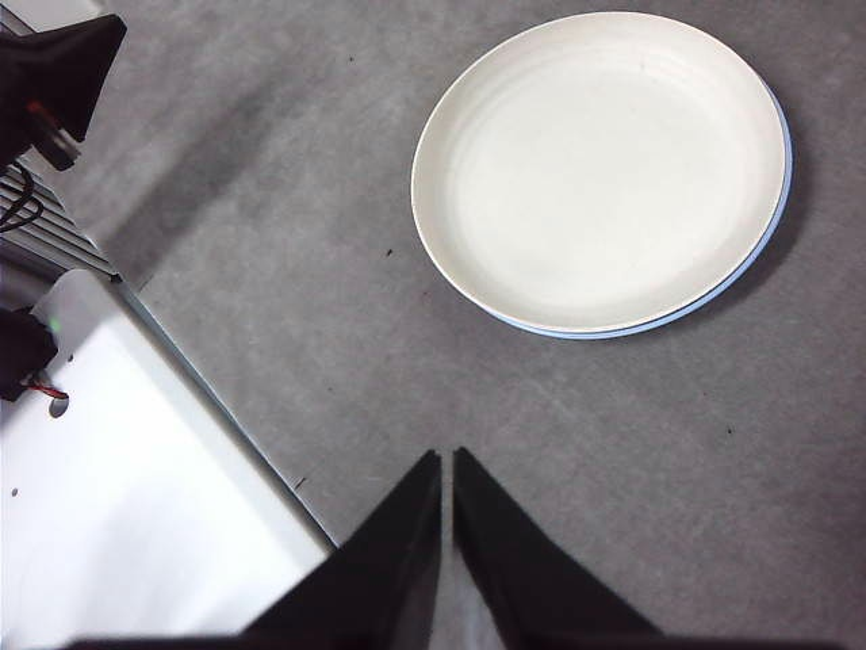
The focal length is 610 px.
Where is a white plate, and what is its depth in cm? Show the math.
Location: (602, 168)
Opposite edges: (473, 303), (728, 47)
Apparent size = √((728 - 473)² + (303 - 47)²) = 361 px
Physical size ≈ 20.0 cm
Distance = focal length × physical size / apparent size = 610 × 20.0 / 361 = 33.8 cm
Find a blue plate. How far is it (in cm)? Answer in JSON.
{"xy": [771, 222], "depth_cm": 30.1}
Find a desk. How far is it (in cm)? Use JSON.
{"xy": [567, 447], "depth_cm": 32.7}
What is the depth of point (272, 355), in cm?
41.5
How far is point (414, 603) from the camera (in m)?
0.087
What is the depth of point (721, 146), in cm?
34.2
